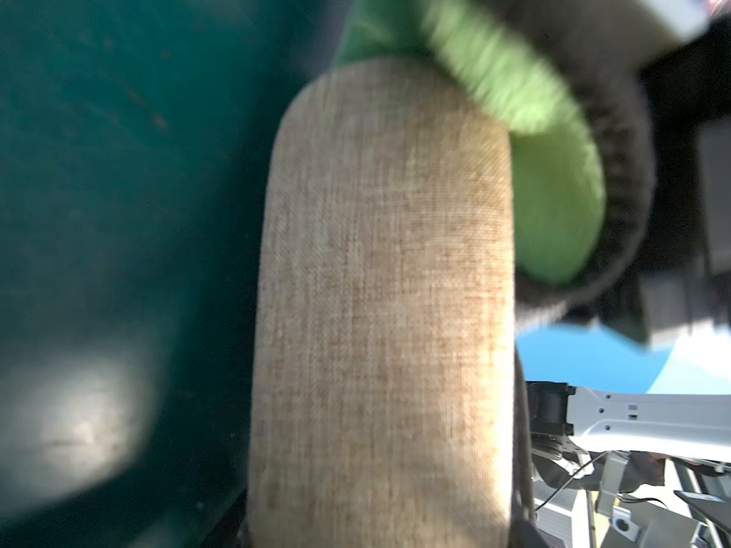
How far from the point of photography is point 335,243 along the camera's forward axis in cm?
6.6

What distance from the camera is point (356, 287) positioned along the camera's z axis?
6.5 cm

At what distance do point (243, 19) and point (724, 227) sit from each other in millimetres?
109

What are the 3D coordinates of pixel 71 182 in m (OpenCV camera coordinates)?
(-0.044, -0.013, 0.047)

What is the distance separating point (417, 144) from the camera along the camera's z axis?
61mm

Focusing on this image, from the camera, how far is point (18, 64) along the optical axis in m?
0.041

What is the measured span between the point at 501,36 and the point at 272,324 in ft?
0.215

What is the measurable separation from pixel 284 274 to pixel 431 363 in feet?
0.119

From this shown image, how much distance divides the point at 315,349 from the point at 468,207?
42mm

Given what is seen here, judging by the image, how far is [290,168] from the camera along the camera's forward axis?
0.069m

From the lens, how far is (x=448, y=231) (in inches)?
2.46

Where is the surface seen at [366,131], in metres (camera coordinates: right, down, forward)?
(0.000, -0.027, 0.063)

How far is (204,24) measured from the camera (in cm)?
5.9

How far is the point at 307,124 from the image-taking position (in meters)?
0.067

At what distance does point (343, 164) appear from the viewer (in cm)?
6.5

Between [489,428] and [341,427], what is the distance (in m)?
0.031

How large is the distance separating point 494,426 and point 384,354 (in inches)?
1.08

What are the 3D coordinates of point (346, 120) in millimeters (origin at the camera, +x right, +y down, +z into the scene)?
(-4, -30, 65)
